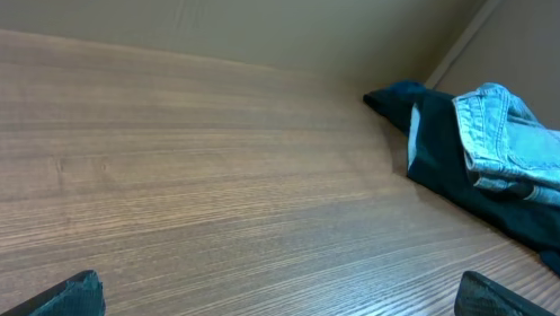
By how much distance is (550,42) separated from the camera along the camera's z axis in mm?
819

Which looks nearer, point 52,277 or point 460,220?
point 52,277

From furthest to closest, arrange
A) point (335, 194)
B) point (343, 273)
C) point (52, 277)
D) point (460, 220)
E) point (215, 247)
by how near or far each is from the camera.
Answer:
point (460, 220) → point (335, 194) → point (343, 273) → point (215, 247) → point (52, 277)

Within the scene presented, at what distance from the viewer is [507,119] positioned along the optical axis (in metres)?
0.60

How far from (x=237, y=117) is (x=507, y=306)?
475mm

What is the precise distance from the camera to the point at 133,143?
399 millimetres

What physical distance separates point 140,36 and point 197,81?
0.399 feet

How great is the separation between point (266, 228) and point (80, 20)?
415mm

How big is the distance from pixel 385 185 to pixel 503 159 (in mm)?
186

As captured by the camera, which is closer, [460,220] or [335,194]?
[335,194]

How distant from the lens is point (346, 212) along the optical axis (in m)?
0.44

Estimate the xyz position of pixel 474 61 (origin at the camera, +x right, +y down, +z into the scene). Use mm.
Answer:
(517, -256, 959)

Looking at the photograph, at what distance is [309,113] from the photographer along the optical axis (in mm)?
631

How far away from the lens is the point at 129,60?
54.4 centimetres

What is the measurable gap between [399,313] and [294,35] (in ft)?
1.82

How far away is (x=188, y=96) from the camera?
525mm

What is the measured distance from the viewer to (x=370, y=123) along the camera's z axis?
2.290 feet

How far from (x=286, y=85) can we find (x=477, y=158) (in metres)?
0.35

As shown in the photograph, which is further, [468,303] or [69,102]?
[69,102]

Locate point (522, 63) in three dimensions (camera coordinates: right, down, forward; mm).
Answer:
(582, -226, 866)

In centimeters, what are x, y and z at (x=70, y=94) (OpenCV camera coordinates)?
(-24.5, -7.4, 42.8)

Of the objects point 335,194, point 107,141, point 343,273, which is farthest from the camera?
point 335,194

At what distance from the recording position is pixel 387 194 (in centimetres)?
51.0
